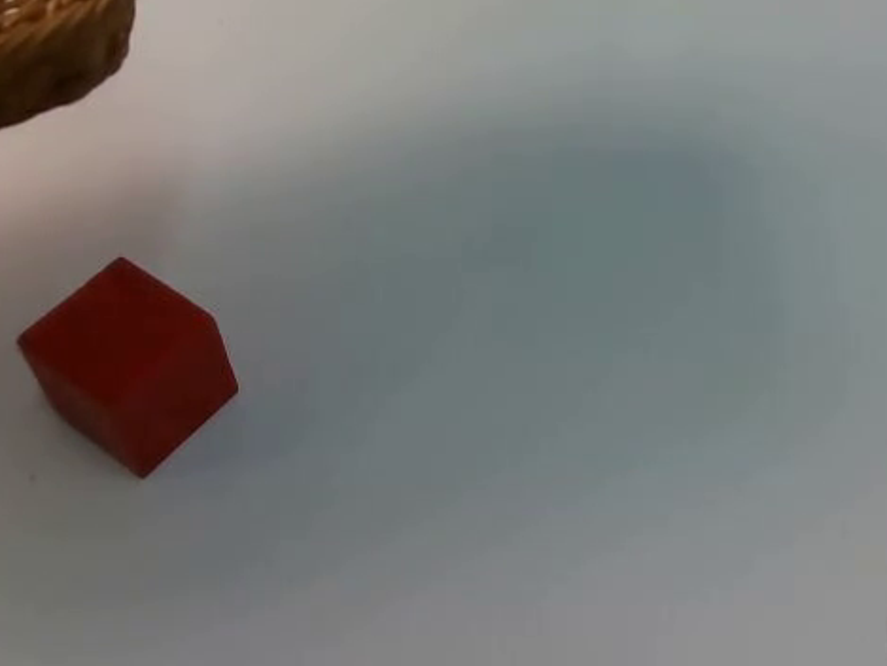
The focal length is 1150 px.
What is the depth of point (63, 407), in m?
0.432
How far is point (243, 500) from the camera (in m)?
0.424
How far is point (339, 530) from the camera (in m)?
0.416
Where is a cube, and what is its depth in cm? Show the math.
Pixel: (129, 364)
Edges: (71, 295), (195, 430)
Size in pixels = sqrt((195 - 71)**2 + (430 - 295)**2) = 183 px
Actual size ~ 6.7 cm
Depth = focal length * actual size / size in pixels = 1150 * 6.7 / 183 = 42.1 cm
